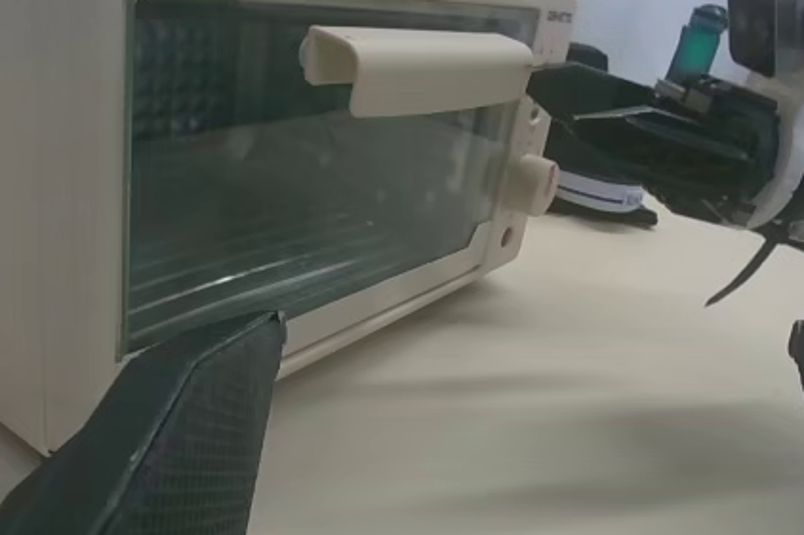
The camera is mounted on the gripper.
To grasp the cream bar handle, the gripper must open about 3.0 cm.
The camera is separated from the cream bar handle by 26.8 cm.
